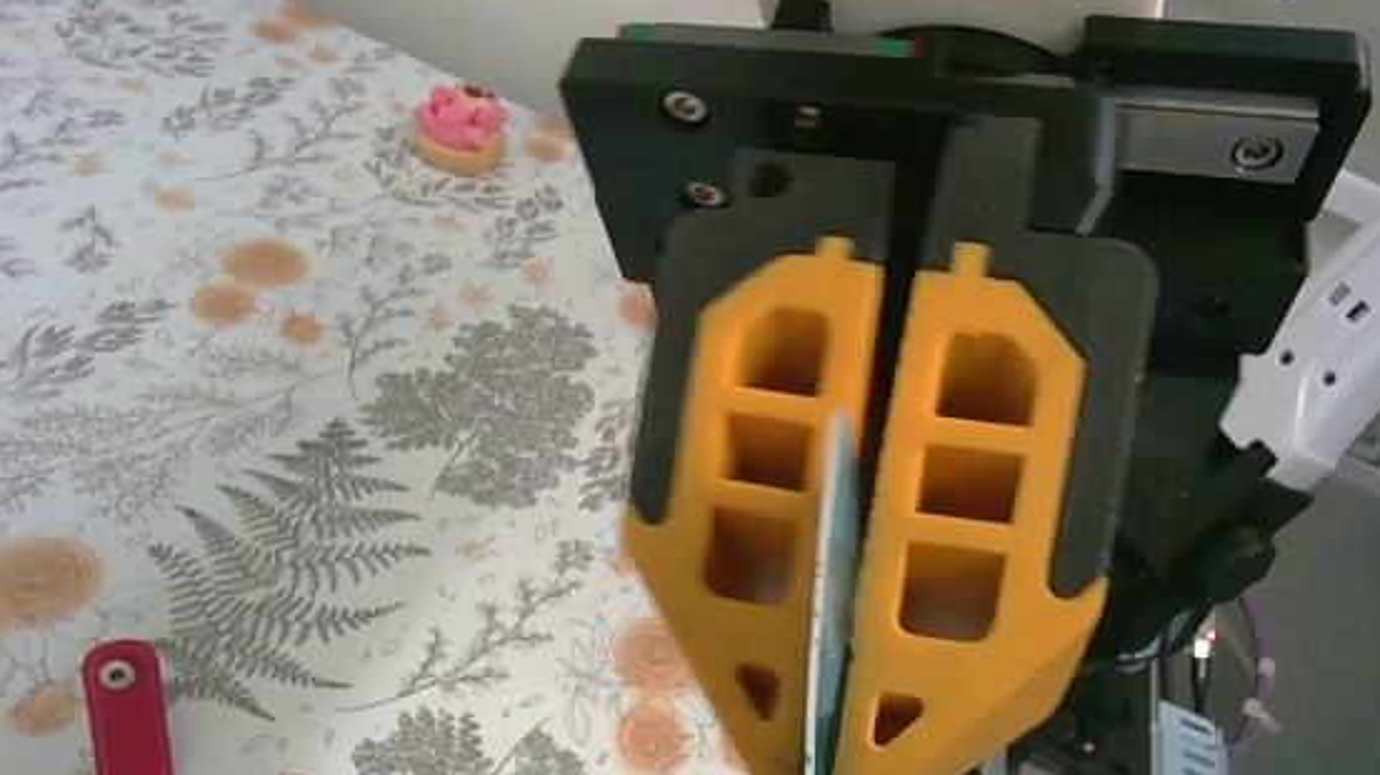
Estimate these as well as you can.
Q: Where along the depth axis is the soft pink plush toy @ <463, 116>, counting from the camera (cm)? Digits only.
A: 61.3
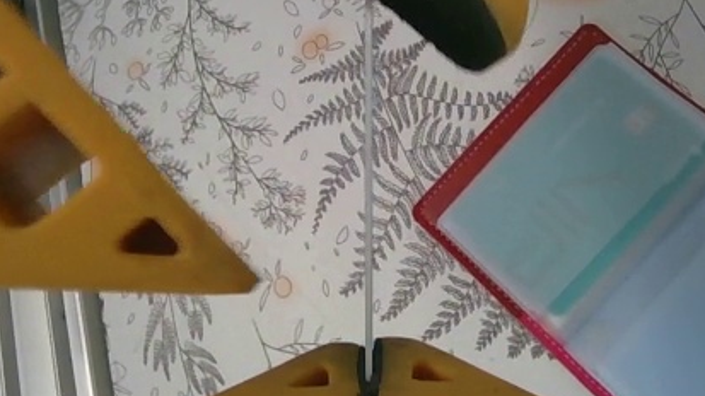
Q: Where along the depth axis is the teal credit card @ <610, 151>, counting from the camera (cm)? Digits only.
A: 25.0
